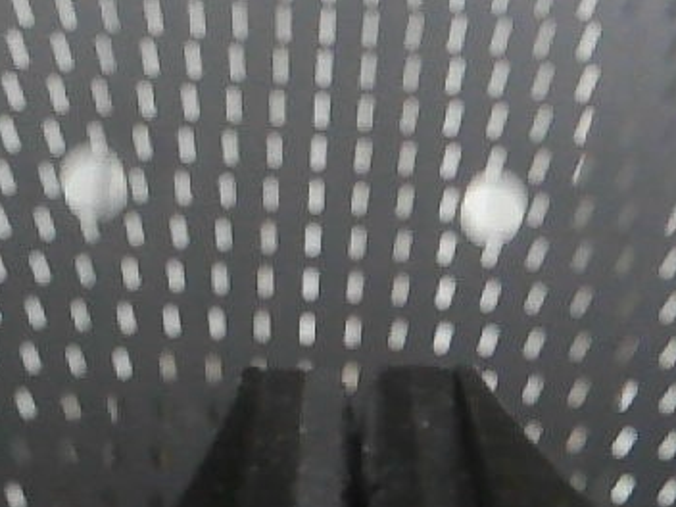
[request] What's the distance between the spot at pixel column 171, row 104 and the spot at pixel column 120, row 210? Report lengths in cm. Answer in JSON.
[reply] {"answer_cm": 4.3}
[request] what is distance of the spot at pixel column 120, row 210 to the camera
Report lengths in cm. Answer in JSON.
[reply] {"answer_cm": 34.3}
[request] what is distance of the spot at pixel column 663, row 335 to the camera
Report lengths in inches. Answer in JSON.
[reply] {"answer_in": 13.7}
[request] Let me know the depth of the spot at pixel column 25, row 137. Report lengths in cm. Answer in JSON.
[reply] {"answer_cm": 34.0}
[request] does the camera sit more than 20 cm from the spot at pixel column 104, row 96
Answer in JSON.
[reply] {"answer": true}
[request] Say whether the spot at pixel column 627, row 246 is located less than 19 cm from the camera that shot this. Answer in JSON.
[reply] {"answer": false}
